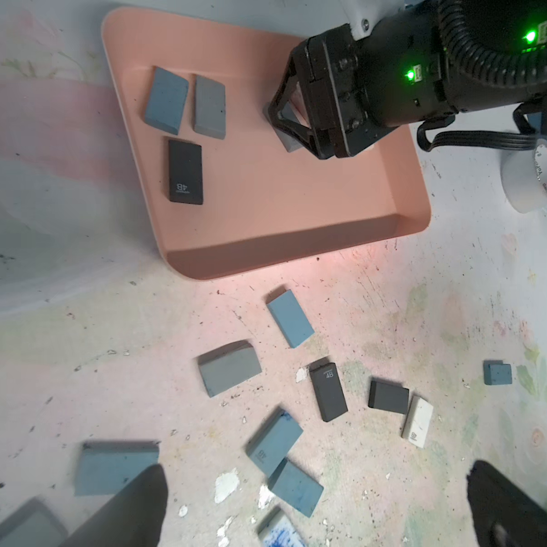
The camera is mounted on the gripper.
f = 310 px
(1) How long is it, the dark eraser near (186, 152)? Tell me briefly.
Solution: It's about 4.8 cm long.
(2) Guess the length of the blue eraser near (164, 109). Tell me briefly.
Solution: 4.8 cm.
